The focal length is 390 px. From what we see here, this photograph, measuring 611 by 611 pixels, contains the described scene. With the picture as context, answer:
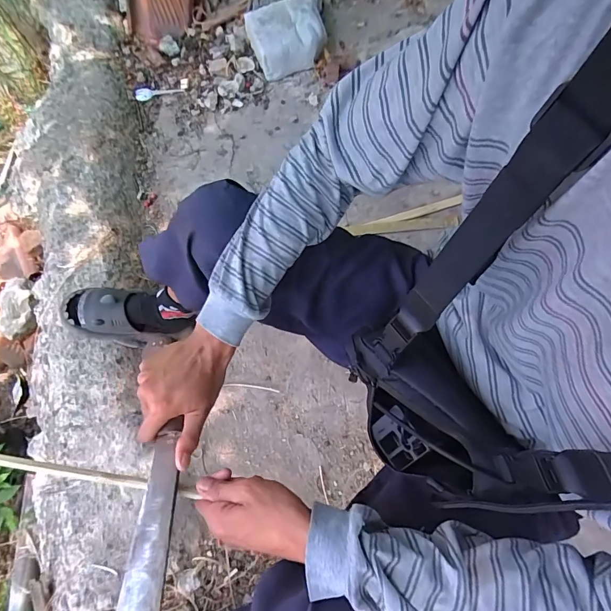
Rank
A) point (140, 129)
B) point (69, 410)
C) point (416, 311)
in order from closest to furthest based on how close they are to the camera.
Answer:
point (416, 311) → point (69, 410) → point (140, 129)

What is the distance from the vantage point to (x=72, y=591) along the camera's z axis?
714 millimetres

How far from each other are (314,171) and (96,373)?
71.5 centimetres

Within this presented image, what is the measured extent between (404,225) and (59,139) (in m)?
1.04

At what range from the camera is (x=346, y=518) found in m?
0.34

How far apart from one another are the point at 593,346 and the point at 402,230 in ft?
2.71

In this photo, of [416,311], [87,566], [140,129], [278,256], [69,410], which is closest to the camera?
[416,311]

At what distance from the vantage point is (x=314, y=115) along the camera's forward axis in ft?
4.26

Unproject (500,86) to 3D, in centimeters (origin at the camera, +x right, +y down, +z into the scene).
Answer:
(12.8, -14.4, 27.2)

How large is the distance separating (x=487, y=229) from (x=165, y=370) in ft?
1.11

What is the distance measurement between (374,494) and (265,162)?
1.00 metres

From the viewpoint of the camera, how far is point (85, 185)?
1074 millimetres

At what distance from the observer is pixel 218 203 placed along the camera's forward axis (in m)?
0.49

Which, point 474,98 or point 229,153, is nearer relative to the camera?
point 474,98

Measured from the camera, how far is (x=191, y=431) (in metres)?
0.40

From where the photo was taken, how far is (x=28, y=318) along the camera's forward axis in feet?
4.29

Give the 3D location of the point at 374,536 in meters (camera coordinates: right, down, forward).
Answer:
(0.060, 0.203, 0.329)

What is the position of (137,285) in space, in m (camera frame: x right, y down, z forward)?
(-0.442, -0.050, 1.003)

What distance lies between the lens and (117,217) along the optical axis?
1087 mm

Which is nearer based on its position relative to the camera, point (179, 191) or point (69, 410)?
point (69, 410)

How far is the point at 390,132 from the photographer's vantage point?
0.36 metres

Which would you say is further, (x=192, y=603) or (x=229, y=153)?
(x=229, y=153)

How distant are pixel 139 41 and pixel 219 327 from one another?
1.41 m
